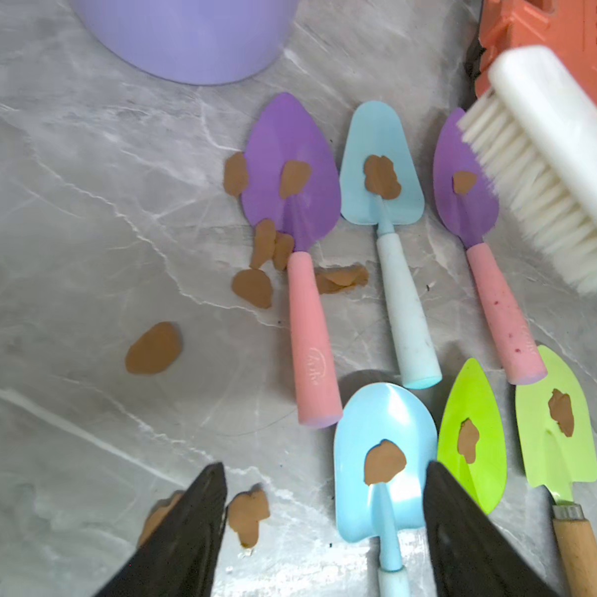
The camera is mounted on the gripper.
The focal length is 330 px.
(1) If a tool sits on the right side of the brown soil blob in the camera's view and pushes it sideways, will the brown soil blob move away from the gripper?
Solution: No.
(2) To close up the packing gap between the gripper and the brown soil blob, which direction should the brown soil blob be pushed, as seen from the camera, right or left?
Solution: Left.
